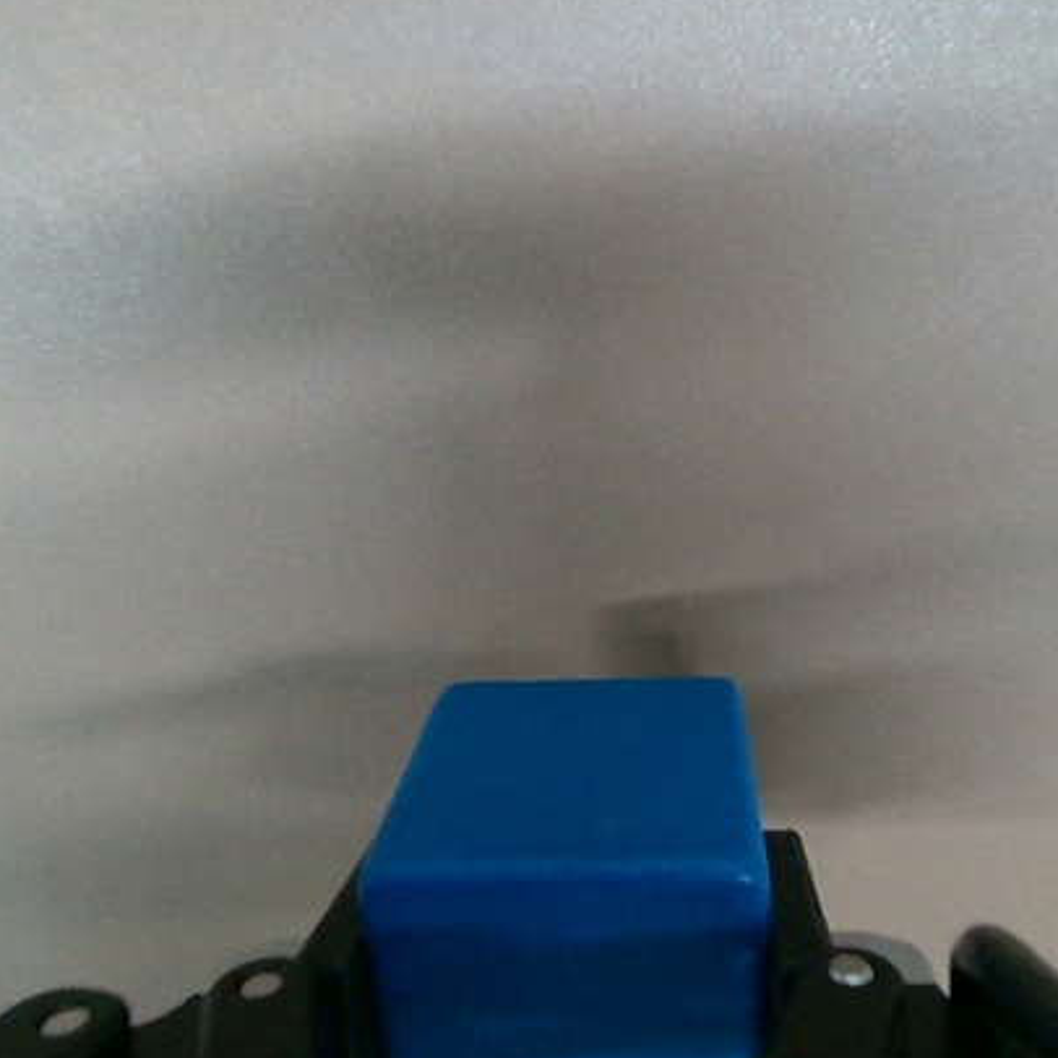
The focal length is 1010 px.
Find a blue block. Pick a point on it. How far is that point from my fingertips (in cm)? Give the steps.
Where the fingertips would meet: pixel (581, 876), depth ≈ 16.4 cm
Blue block: pixel (564, 884), depth ≈ 11.6 cm
Ahead = object depth − fingertip depth = 11.6 − 16.4 = -4.8 cm
Right of the fingertips ≈ 0.1 cm
Down from the fingertips ≈ -1.6 cm
Total distance = √(ahead² + right² + down²) = √((-4.8)² + 0.1² + (-1.6)²) = 5.1 cm
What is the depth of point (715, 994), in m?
0.119
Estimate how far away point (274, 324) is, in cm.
17.0
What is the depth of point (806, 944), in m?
0.121
